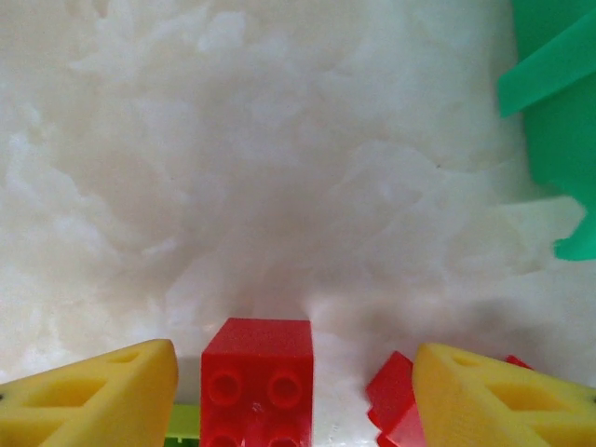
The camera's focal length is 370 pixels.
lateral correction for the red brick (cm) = left: 1
